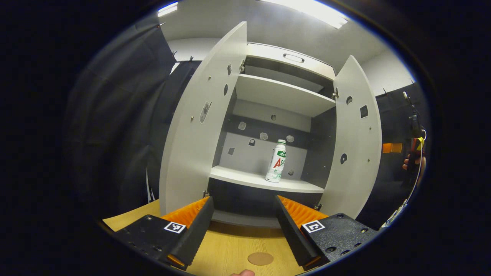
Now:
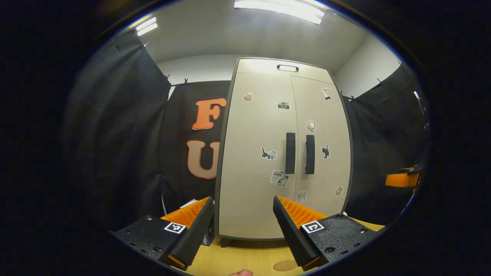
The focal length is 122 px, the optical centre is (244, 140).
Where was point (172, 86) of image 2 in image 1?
[177, 62]
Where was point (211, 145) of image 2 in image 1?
hidden
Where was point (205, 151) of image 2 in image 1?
hidden
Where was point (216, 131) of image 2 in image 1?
hidden
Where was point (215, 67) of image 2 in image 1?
hidden
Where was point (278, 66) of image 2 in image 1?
[285, 54]
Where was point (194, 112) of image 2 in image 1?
hidden
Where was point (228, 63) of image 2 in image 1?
hidden
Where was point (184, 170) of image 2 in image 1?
hidden
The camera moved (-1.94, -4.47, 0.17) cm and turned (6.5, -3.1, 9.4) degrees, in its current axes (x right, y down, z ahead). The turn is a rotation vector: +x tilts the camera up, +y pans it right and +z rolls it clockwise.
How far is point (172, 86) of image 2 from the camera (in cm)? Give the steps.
In image 1: (177, 62)
Lens distortion: too large to triangulate
Estimated depth ≈ 100.5 cm
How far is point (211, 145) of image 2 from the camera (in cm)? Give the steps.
In image 1: hidden, so can't triangulate
Estimated depth ≈ 87.8 cm
